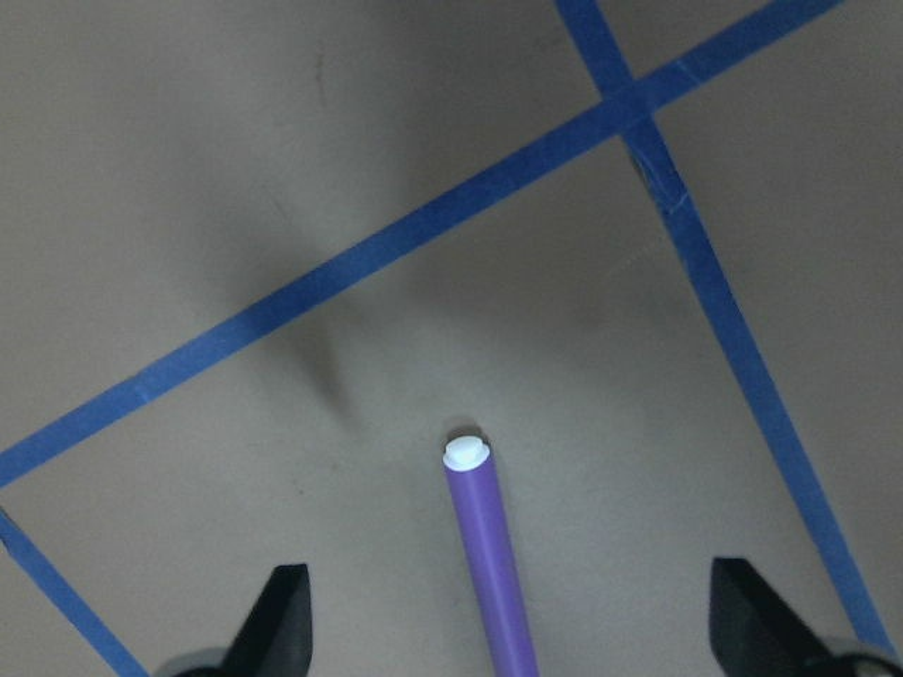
State the lateral offset of the purple pen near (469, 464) with respect to the gripper tips.
left 8 mm
What is the remaining forward travel for the fingers to reach the purple pen?
Options: 12 mm | 87 mm | 45 mm | 24 mm
45 mm
